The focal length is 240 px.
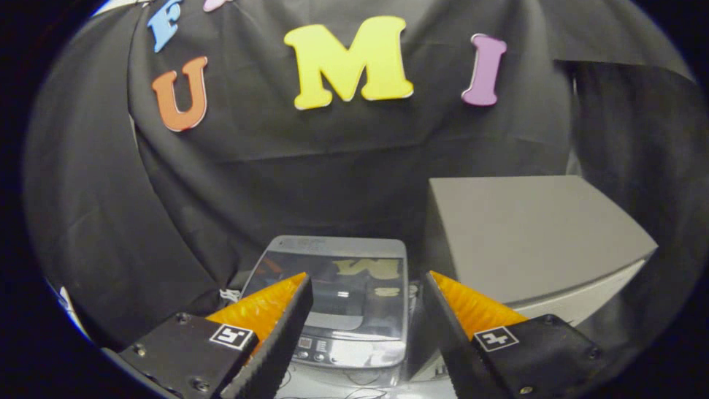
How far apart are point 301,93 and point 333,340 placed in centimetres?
70.7

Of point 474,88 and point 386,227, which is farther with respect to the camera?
point 386,227

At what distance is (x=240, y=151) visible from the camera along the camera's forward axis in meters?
0.731

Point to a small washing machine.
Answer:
(338, 299)

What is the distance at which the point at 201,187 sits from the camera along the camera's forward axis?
810 mm

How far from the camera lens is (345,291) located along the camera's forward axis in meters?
0.434

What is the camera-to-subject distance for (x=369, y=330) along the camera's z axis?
35.4 centimetres

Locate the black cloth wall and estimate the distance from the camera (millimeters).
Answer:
(338, 168), 756 millimeters

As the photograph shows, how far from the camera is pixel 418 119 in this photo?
0.654 metres

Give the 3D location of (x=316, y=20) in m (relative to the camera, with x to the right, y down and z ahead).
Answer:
(-0.129, -0.592, 0.479)

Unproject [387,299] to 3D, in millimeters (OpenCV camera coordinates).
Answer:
(58, 220, 407)

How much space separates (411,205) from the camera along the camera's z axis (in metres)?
0.829

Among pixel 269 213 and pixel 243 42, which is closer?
pixel 243 42

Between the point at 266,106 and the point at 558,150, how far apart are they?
1.003 metres

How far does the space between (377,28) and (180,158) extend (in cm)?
88.8

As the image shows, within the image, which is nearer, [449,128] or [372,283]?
[372,283]

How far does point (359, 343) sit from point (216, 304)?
109.8 centimetres

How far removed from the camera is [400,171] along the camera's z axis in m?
0.757

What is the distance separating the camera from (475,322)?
0.084 meters
